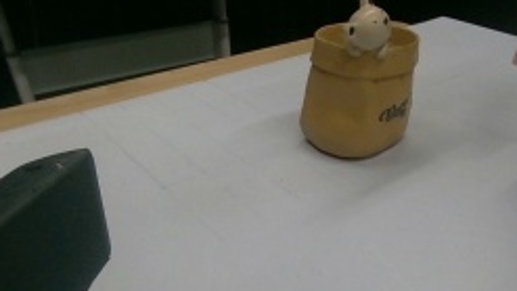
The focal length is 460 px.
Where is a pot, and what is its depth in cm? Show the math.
Location: (361, 95)
Endpoints: (349, 157), (372, 2)
Span in the image = √((372 − 349)² + (157 − 2)²) = 157 px
Real span ≈ 10.2 cm
Distance = focal length × real span / span in the image = 460 × 10.2 / 157 = 29.9 cm
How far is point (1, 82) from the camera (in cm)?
147.0
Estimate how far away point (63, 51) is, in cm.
158.0
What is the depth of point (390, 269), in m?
0.24
